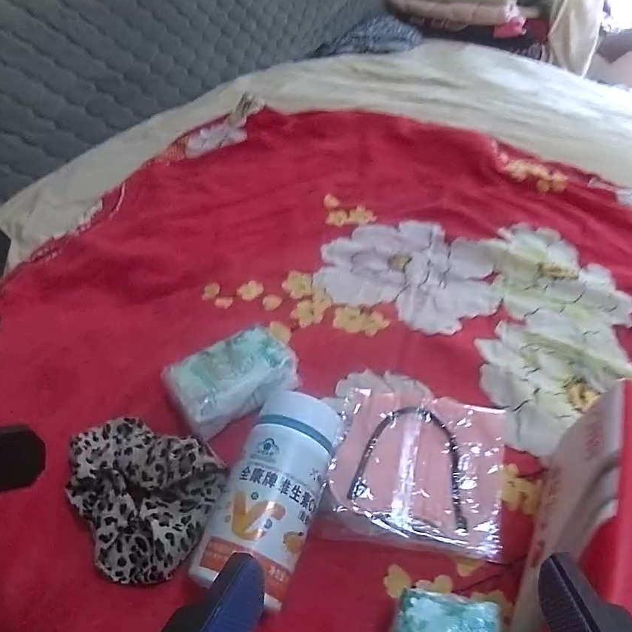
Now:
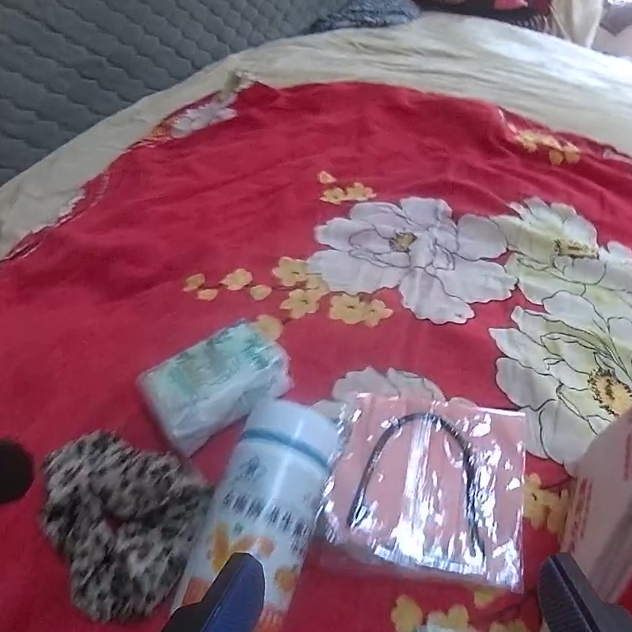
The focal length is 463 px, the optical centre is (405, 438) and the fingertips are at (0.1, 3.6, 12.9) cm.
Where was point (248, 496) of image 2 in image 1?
[263, 468]
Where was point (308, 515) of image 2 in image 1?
[315, 488]
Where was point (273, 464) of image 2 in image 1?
[285, 444]
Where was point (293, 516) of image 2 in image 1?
[302, 488]
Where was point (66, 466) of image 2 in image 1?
[93, 446]
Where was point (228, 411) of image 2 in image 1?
[243, 404]
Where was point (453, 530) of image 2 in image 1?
[440, 507]
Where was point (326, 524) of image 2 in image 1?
[329, 498]
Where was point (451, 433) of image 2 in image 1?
[439, 425]
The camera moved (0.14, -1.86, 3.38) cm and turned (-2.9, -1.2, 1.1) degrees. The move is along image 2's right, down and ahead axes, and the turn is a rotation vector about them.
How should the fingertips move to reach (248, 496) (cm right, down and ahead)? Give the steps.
Same point in image 1: (263, 468)
Lens distortion: small
Corrected for the turn = (263, 468) rotated by (2.9, 1.2, -1.1) degrees = (274, 447)
Shift in y = 447 - 496 = -49 px
Pixels from centre = 447 - 438 = 9 px
Depth = (focal length * move down - pixels from centre * move ahead) / shift = (463 * (-1.86) - 9 * 3.38) / (-49) = (-861.18 - 30.42) / (-49) = -891.6 / (-49) = 18.2 cm
Right of the camera ~ -6.5 cm
Down from the camera ~ 2.4 cm
From the fingertips = (right, down, depth) - fingertips = (-6.5, 2.4, 18.2) - (0.1, 3.6, 12.9) = (-6.6, -1.2, 5.3) cm
Is that point where the fingertips would close? no
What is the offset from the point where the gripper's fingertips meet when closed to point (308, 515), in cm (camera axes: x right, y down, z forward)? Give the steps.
Same point in image 1: (315, 488)
Lens distortion: small
Corrected for the turn = (315, 488) rotated by (2.9, 1.2, -1.1) degrees = (326, 466)
Shift in y = 466 - 515 = -49 px
Pixels from centre = 466 - 438 = 28 px
Depth = (focal length * move down - pixels from centre * move ahead) / shift = (463 * (-1.86) - 28 * 3.38) / (-49) = (-861.18 - 94.64) / (-49) = -955.82 / (-49) = 19.5 cm
Right of the camera = (x - centre x) * depth / focal length = (308 - 405) * 19.5 / 463 = -4.1 cm
Down from the camera = (y - centre y) * depth / focal length = (515 - 438) * 19.5 / 463 = 3.2 cm
From the fingertips = (right, down, depth) - fingertips = (-4.1, 3.2, 19.5) - (0.1, 3.6, 12.9) = (-4.2, -0.4, 6.6) cm
Is that point where the fingertips would close? no
